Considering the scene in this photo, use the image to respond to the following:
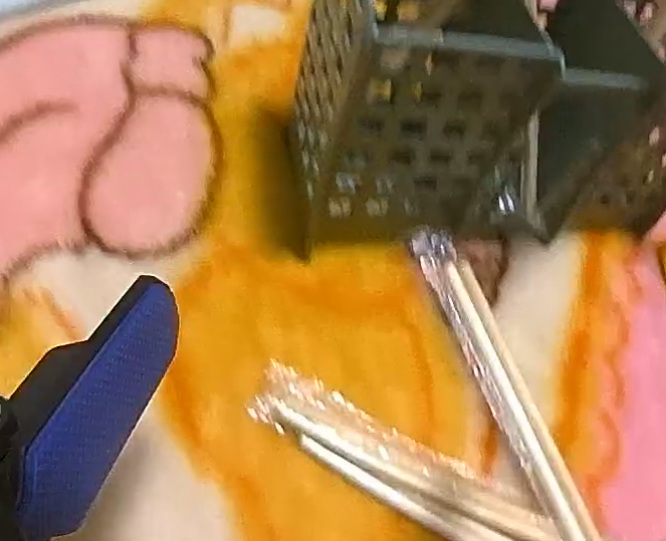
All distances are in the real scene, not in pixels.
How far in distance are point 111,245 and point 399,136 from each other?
115mm

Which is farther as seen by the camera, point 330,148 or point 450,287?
point 450,287

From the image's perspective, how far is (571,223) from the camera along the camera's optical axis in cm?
26.6

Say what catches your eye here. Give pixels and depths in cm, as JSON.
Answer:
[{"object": "caddy", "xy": [474, 120], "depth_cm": 18.7}]

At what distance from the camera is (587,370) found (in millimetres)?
236

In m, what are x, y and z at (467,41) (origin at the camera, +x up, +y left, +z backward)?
(0.062, -0.037, -0.159)

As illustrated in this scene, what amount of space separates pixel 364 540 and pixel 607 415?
108 millimetres

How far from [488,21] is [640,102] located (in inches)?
2.44

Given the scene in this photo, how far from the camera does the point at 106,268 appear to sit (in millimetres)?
218

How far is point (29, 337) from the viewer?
0.20m

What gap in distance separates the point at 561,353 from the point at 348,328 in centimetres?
8.7

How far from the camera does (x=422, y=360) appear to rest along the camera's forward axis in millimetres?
226

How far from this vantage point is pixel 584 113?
200mm

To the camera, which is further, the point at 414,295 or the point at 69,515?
the point at 414,295

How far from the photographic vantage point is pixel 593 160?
0.22 meters

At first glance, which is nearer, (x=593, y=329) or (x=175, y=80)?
(x=593, y=329)

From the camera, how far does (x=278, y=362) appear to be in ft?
0.71

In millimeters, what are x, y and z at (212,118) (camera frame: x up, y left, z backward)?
(64, 54, -263)
